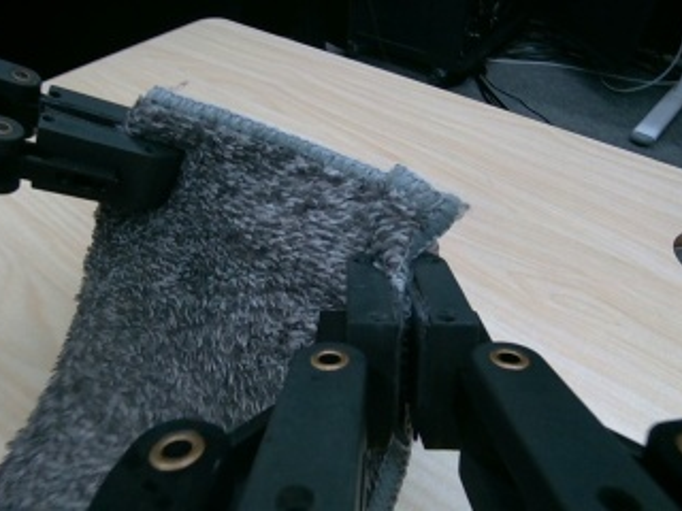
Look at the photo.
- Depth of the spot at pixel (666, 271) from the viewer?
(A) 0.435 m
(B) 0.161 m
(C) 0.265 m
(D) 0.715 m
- (C)
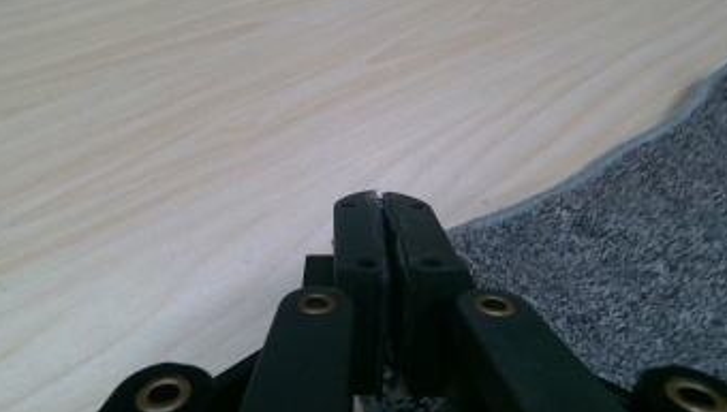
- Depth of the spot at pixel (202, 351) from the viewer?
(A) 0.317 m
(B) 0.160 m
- (B)
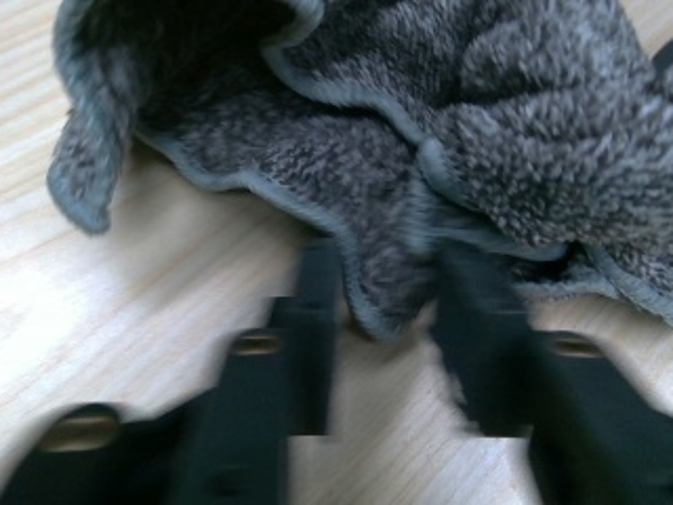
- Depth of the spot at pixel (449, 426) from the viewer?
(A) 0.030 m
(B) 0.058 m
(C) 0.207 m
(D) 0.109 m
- (D)
